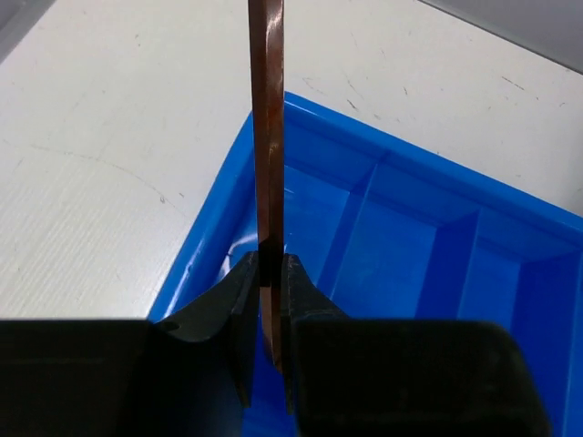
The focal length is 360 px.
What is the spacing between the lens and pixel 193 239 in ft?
0.714

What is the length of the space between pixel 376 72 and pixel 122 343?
373mm

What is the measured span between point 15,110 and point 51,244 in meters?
0.120

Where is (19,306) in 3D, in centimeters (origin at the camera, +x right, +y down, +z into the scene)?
(-18.6, 5.9, 24.8)

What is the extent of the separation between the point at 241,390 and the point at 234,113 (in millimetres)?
266

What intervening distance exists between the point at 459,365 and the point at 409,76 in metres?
0.380

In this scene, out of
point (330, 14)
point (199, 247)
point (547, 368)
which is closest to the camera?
point (199, 247)

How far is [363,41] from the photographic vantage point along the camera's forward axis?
36.3cm

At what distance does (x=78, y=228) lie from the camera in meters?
0.270

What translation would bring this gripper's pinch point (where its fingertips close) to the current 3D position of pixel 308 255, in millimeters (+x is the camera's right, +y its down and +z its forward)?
(24, 10, 137)

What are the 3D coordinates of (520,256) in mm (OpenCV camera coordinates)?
(203, 30, 305)

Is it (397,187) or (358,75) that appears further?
(358,75)

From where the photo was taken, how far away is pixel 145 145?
0.973 feet

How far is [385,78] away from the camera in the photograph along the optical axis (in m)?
0.353

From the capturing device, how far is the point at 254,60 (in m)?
0.104

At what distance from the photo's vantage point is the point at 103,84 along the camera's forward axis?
0.307 m

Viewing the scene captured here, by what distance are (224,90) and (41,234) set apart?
7.47 inches

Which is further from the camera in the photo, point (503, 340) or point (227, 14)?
point (227, 14)

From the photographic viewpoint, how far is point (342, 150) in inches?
10.05

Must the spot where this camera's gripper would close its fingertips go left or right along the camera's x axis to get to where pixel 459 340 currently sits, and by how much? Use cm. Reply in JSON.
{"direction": "right", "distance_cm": 2.2}

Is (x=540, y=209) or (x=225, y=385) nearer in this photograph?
(x=225, y=385)

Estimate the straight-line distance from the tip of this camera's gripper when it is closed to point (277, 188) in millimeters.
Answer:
39

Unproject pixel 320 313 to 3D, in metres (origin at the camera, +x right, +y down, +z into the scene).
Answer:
(0.008, 0.021, 0.084)

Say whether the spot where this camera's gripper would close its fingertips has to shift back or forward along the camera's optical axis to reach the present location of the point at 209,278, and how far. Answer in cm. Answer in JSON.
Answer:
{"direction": "forward", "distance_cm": 10.0}

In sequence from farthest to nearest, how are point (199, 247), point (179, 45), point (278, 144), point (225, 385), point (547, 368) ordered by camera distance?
point (179, 45) → point (547, 368) → point (199, 247) → point (278, 144) → point (225, 385)

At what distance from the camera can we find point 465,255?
0.838 feet

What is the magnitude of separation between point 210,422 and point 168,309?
14.7cm
